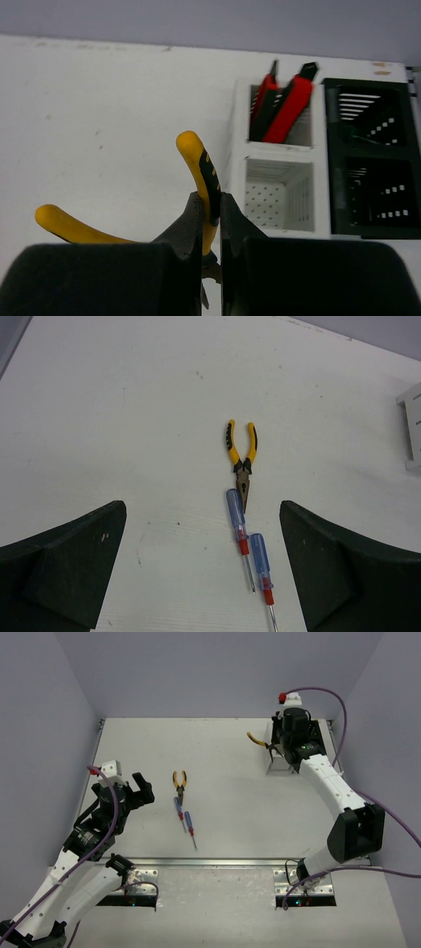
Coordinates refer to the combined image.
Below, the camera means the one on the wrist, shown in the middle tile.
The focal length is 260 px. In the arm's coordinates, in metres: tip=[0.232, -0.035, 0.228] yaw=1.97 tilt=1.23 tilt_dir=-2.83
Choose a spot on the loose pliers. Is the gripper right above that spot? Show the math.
Loose pliers: at (243, 478)
Where the gripper would land: (171, 542)
Gap right in the picture ≈ 0.111 m
Gap up in the picture ≈ 0.102 m
Picture right, in the arm's axes = (cos(yaw), sin(yaw)) = (cos(1.97), sin(1.97)) = (-0.389, 0.921)
Picture up, in the arm's axes = (-sin(yaw), cos(yaw)) = (-0.921, -0.389)
Move = gap right × picture right + gap up × picture up = 0.111 × (-0.389, 0.921) + 0.102 × (-0.921, -0.389) = (-0.137, 0.063) m
New position = tip + move = (0.232, -0.035) + (-0.137, 0.063) = (0.095, 0.028) m
Length of the move = √((-0.137)² + 0.063²) = 0.151 m
Lined up (within 0.02 m)? 0.151 ≥ 0.02, so no
